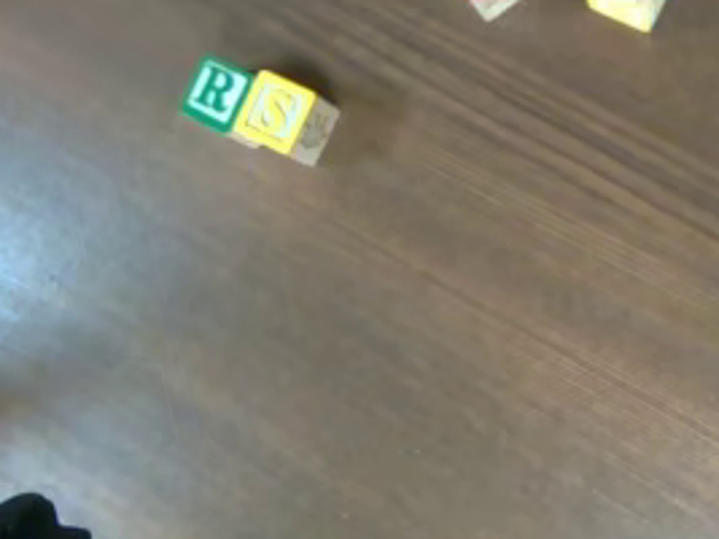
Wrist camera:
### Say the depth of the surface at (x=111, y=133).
464mm.

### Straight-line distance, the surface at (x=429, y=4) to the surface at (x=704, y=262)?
176mm.

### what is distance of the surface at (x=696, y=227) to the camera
361mm.

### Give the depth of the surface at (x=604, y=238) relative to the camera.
375mm.

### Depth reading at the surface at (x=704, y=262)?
359mm.

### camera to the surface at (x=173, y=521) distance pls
438mm.

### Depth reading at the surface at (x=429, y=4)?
410mm.

